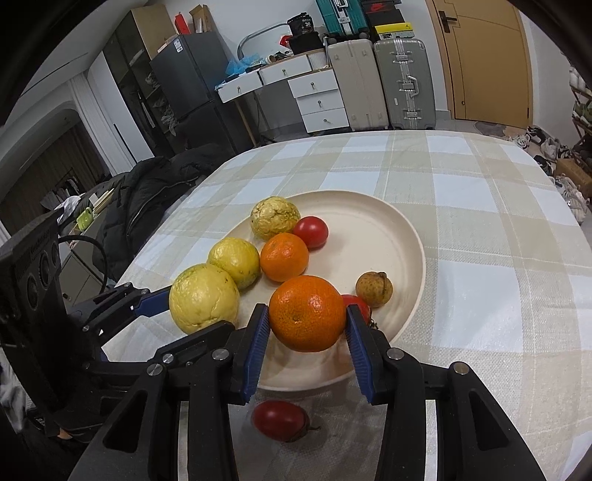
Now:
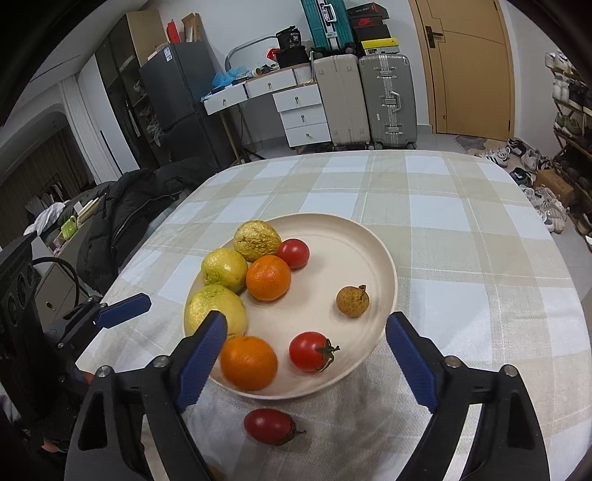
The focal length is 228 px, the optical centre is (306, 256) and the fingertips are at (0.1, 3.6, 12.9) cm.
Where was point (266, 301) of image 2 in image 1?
[282, 282]
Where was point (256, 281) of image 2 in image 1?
[272, 260]
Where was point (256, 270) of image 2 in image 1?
[272, 248]
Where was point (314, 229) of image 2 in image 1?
[335, 207]
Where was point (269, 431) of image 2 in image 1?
[280, 426]
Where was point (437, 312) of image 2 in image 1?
[466, 295]
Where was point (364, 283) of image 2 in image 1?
[385, 268]
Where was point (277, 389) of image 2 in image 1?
[291, 380]
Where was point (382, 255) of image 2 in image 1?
[408, 233]
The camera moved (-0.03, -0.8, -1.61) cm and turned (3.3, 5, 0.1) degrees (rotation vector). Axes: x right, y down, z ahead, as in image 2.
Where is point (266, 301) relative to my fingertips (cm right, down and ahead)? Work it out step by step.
Same point in image 1: (282, 282)
Lens distortion: small
With the camera's turn undone = (282, 282) rotated by (-3.3, -5, -0.1) degrees = (261, 296)
Parallax in x = 261 − 266 = -5 px, too small to triangulate
Depth by eye ≈ 20.8 cm
Right of the camera = (x − centre x) × depth ÷ focal length = (266 − 306) × 20.8 ÷ 228 = -3.6 cm
Down from the camera = (y − centre y) × depth ÷ focal length = (301 − 256) × 20.8 ÷ 228 = 4.1 cm
Offset = (right, down, depth) − fingertips = (-3.6, 4.1, 20.8) − (0.1, 3.6, 12.9) = (-3.7, 0.5, 7.9) cm
Is that point where the fingertips would close? no
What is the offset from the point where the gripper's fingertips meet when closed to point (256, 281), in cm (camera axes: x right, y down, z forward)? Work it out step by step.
Same point in image 1: (272, 260)
Lens distortion: small
With the camera's turn undone = (272, 260) rotated by (-3.3, -5, -0.1) degrees = (251, 273)
Parallax in y = 273 − 281 = -8 px, too small to triangulate
Depth by eye ≈ 18.8 cm
Right of the camera = (x − centre x) × depth ÷ focal length = (256 − 306) × 18.8 ÷ 228 = -4.1 cm
Down from the camera = (y − centre y) × depth ÷ focal length = (281 − 256) × 18.8 ÷ 228 = 2.1 cm
Offset = (right, down, depth) − fingertips = (-4.1, 2.1, 18.8) − (0.1, 3.6, 12.9) = (-4.2, -1.5, 5.9) cm
Is that point where the fingertips would close? no
